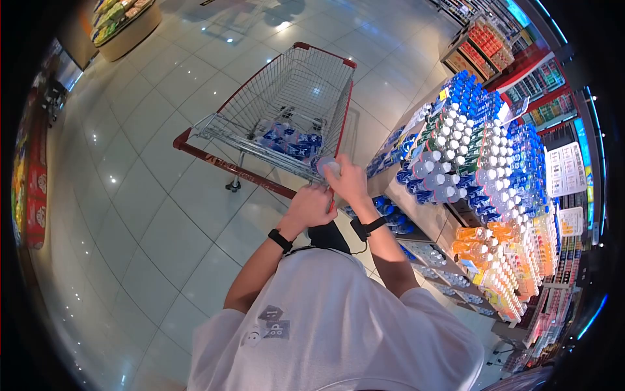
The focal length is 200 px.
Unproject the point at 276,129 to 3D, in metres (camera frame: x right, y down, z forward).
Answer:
(-0.210, -0.338, 0.998)

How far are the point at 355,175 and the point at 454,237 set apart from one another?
77.8 cm

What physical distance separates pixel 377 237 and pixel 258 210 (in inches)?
45.24

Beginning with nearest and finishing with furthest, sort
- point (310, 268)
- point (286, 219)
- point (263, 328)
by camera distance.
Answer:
point (263, 328) < point (310, 268) < point (286, 219)

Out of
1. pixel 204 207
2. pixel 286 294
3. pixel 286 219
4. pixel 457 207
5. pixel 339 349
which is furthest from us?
pixel 204 207

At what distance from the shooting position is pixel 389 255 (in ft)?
1.48

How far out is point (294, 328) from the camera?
0.23 meters

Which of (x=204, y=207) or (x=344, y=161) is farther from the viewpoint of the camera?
(x=204, y=207)

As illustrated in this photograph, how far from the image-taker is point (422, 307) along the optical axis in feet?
0.98

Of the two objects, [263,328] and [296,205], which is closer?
[263,328]

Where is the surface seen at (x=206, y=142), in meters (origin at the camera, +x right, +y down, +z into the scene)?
(-0.889, -0.418, 1.401)

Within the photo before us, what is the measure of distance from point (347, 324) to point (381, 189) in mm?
725

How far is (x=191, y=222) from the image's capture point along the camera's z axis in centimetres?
136.0

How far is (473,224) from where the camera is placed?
0.81 m

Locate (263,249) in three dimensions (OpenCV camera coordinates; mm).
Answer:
(-127, 133, 456)

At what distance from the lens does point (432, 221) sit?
0.84 m

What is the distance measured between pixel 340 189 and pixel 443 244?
725 mm

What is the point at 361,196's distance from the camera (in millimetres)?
520

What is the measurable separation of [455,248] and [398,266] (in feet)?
2.24

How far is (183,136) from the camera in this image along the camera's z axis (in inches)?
20.89

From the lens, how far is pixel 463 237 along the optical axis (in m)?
0.84

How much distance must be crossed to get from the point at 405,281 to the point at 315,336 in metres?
0.29

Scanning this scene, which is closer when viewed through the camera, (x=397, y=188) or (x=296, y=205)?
(x=296, y=205)
